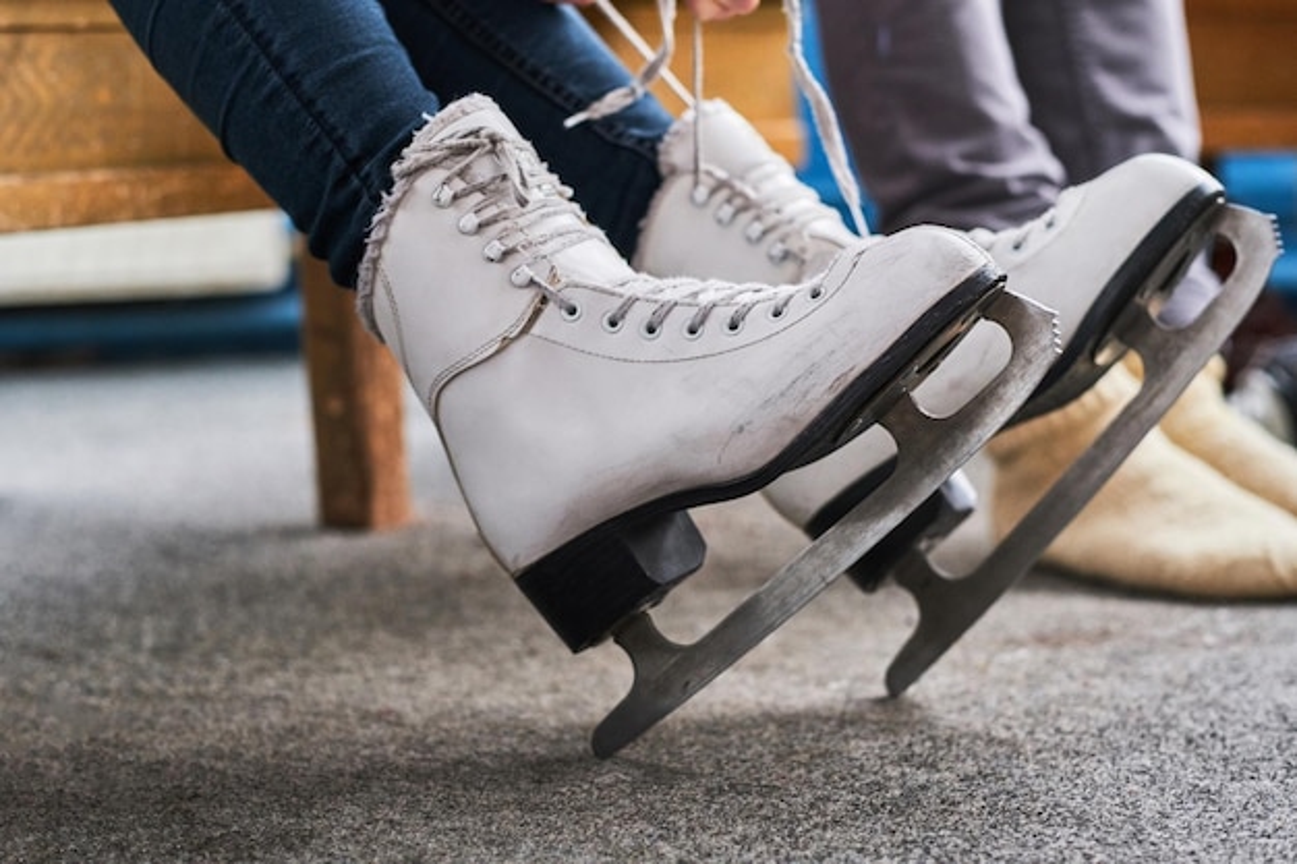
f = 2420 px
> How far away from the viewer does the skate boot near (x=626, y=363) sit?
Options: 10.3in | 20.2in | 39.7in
39.7in
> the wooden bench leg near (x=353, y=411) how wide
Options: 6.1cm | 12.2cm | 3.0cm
6.1cm
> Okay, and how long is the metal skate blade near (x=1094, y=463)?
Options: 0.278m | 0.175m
0.278m
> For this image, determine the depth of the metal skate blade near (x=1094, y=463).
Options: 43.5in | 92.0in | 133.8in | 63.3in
43.5in
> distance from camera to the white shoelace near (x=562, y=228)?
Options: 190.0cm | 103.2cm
103.2cm
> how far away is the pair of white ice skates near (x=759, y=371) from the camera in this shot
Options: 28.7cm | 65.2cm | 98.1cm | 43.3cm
98.1cm
